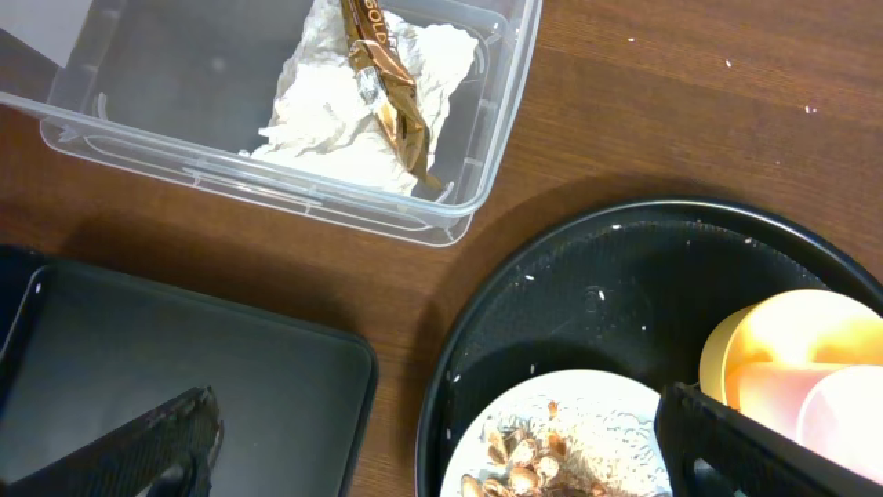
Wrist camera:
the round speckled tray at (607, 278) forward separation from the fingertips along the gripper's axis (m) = 0.212
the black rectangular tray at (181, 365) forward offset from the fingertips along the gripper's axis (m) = 0.170
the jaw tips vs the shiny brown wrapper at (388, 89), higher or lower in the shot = lower
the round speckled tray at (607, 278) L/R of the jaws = right
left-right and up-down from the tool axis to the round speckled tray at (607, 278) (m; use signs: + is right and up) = 0.120, -0.089
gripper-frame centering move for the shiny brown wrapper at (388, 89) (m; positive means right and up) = -0.036, 0.037
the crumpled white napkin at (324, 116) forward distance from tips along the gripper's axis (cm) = 25.0
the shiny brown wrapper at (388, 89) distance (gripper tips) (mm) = 250
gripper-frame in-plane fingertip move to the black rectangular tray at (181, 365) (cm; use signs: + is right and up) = -18.0, -13.5
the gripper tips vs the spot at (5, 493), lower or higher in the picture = higher
